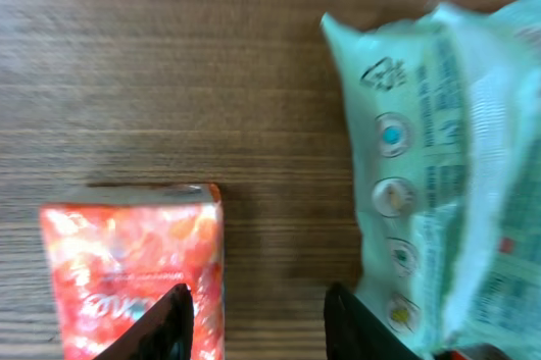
Prompt: If this photo were cut into a left photo and a right photo, which one, right or left, would the red packet at (132, 238) mostly be missing from? Format: JSON
Response: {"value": "right"}

Prompt: To slide the red packet at (132, 238) horizontally in the image until it touches the teal packet at (440, 93), which way does the red packet at (132, 238) move, right or left? Format: JSON
Response: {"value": "right"}

